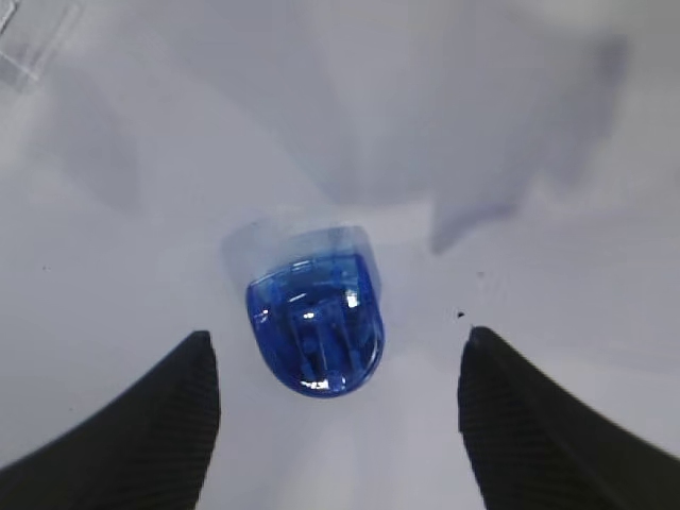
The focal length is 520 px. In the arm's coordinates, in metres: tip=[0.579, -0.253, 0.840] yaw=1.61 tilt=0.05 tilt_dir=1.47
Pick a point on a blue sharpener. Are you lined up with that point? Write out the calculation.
Blue sharpener: pixel (317, 328)
Where the gripper would land: (330, 280)
Error right in the image ≈ -0.004 m
Error up in the image ≈ -0.014 m
Image right, in the arm's axes = (cos(yaw), sin(yaw)) = (cos(1.61), sin(1.61)) = (-0.039, 0.999)
Image up, in the arm's axes = (-sin(yaw), cos(yaw)) = (-0.999, -0.039)
Move = error right · image right + error up · image up = -0.004 · (-0.039, 0.999) + (-0.014) · (-0.999, -0.039) = (0.014, -0.003) m
New position = tip + move = (0.579, -0.253) + (0.014, -0.003) = (0.593, -0.256) m
Distance to move = √(0.014² + (-0.003)²) = 0.014 m
Lined up (within 0.02 m)? 0.014 < 0.02, so yes
